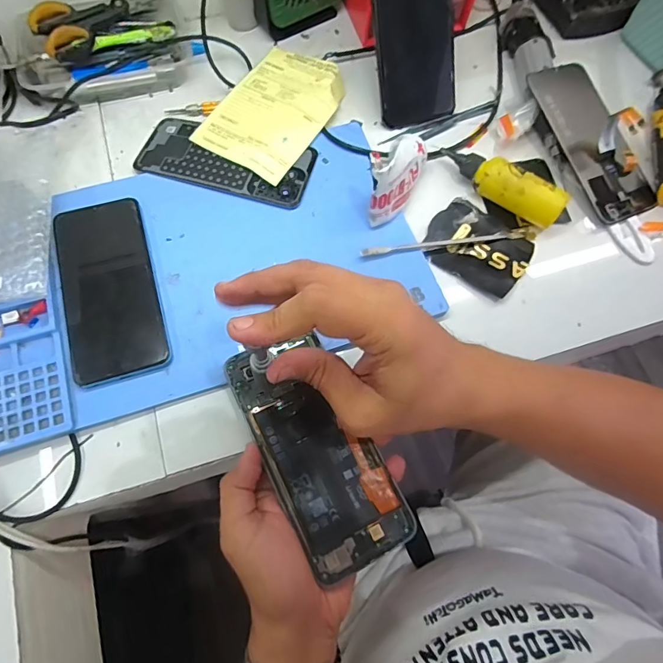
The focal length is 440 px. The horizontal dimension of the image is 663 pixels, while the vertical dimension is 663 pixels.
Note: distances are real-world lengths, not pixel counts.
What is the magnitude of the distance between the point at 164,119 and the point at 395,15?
247mm

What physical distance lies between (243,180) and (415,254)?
0.572 ft

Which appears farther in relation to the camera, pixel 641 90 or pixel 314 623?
pixel 641 90

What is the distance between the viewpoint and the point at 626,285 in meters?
0.41

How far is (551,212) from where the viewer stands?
0.40 m

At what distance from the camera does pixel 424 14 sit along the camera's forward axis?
41.5 centimetres

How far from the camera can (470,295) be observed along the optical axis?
394mm

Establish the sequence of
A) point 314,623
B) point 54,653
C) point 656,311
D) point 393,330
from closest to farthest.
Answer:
point 393,330, point 314,623, point 54,653, point 656,311

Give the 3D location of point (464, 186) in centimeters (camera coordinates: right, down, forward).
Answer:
(12.8, -14.0, 42.5)

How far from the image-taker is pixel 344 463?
1.045 ft

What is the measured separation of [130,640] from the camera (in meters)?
0.54

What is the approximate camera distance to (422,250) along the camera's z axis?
0.39 metres

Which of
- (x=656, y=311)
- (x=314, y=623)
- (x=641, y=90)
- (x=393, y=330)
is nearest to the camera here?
(x=393, y=330)

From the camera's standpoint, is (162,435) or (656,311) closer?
(162,435)

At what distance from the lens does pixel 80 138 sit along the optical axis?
0.42m

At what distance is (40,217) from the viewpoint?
13.28 inches

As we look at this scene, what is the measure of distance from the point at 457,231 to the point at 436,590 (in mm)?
316

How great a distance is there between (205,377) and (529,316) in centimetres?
28.2

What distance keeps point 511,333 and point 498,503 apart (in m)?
0.23

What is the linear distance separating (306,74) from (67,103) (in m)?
0.24

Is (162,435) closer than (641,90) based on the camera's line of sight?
Yes

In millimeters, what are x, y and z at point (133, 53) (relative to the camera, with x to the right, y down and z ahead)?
(-209, -294, 446)

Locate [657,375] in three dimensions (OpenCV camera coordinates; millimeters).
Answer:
(856, 114, 1204)
